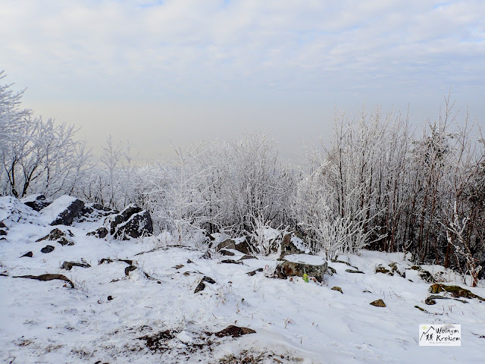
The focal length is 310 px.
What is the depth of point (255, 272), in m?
5.99
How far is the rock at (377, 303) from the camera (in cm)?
491.8
